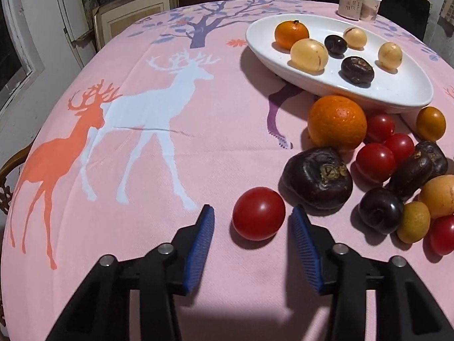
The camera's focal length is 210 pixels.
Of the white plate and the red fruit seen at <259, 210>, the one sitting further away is the white plate.
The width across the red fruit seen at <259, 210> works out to 2.7 centimeters.
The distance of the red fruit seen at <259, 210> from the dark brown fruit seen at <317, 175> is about 4.3 centimeters.
